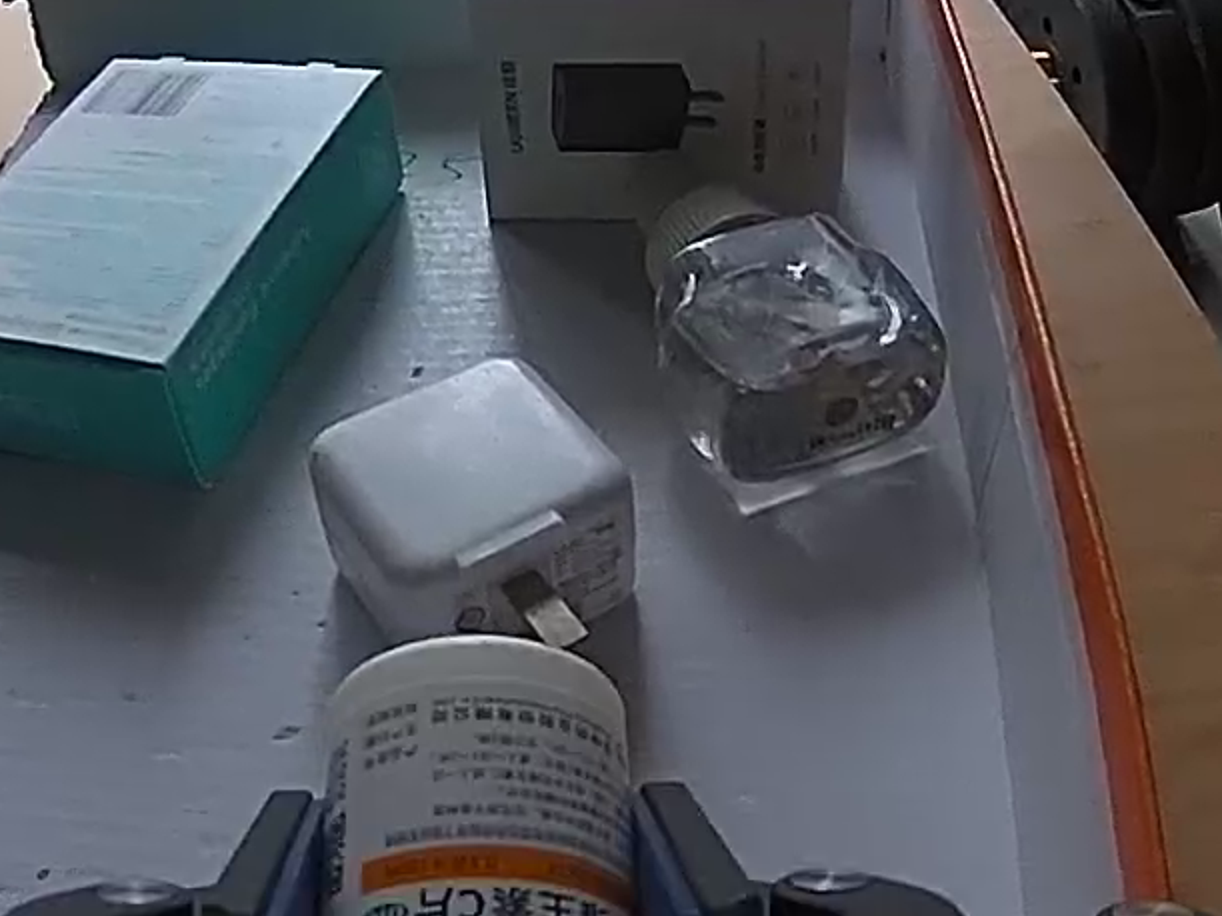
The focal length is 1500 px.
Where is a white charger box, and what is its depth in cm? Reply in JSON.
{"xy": [657, 87], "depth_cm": 28.7}
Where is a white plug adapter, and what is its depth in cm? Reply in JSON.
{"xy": [473, 513], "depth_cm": 21.9}
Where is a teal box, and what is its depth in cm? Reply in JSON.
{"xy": [137, 265], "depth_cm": 26.9}
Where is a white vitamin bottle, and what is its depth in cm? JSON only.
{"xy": [479, 863], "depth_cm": 12.4}
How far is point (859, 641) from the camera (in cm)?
23.0
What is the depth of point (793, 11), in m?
0.272
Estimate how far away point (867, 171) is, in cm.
31.6
